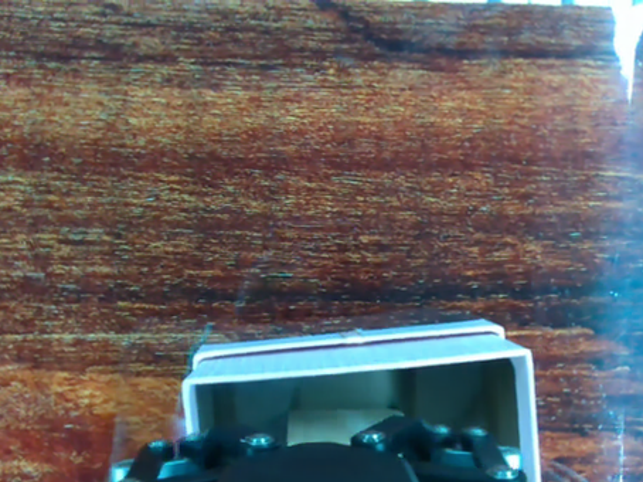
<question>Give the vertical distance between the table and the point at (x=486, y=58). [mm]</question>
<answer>It's 0 millimetres up.</answer>
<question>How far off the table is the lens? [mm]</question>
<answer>It's 341 millimetres up.</answer>
